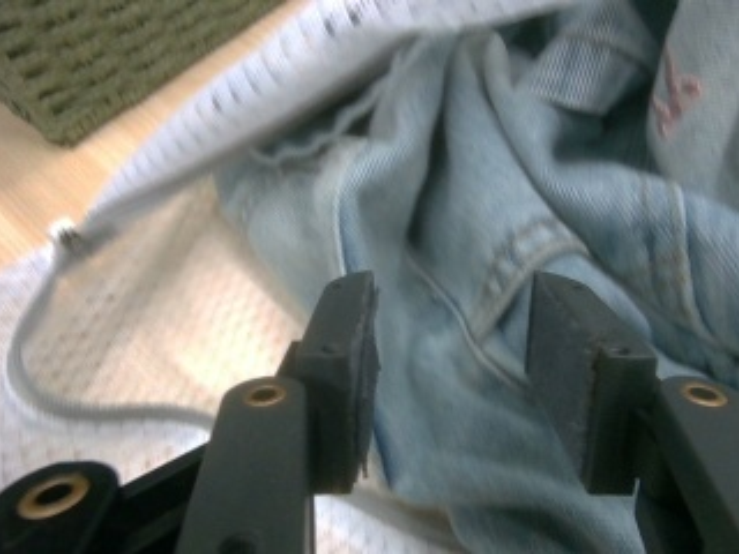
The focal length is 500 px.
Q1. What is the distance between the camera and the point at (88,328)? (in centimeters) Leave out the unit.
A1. 20.0

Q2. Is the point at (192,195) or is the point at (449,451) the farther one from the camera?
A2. point at (192,195)

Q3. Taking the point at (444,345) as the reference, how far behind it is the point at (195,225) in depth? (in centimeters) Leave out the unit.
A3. 8.0

